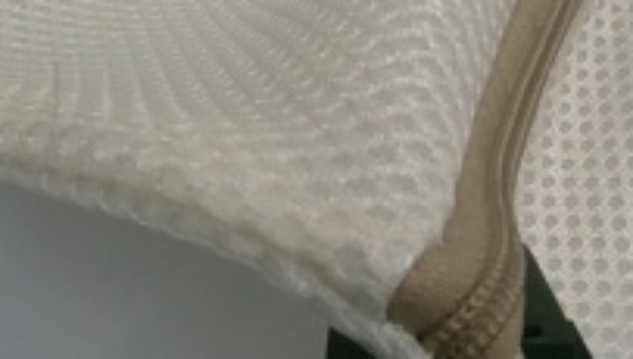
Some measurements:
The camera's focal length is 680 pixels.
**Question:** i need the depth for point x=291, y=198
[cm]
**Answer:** Approximately 8.1 cm.

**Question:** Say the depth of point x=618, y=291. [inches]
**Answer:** Approximately 4.6 in.

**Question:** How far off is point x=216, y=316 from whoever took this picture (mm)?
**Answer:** Approximately 116 mm.

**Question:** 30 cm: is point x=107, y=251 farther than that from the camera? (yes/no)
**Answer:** No.

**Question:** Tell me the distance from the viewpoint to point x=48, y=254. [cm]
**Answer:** Approximately 12.8 cm.

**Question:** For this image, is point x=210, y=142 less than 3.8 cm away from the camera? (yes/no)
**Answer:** No.

